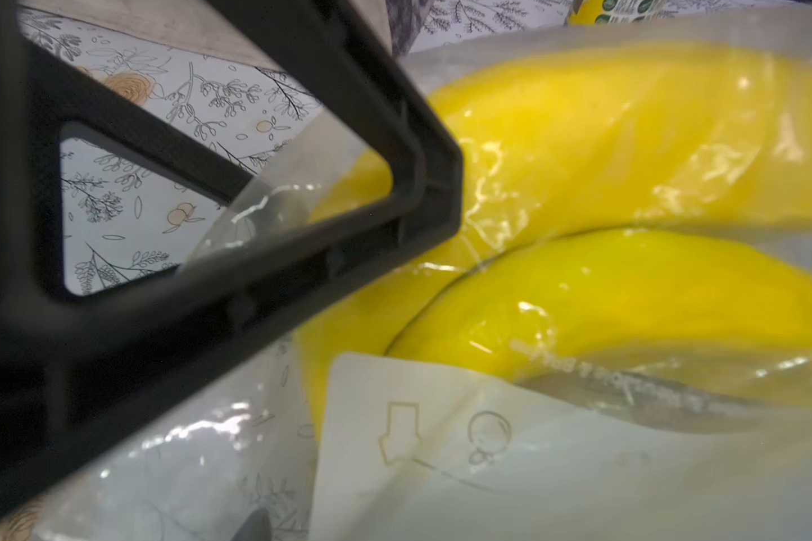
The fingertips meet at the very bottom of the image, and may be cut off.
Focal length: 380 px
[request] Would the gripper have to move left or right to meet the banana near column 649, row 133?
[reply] Right, no doubt.
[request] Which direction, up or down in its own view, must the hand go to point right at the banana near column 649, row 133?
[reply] That's a move up.
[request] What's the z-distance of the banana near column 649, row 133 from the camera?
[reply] Around 9.8 centimetres.
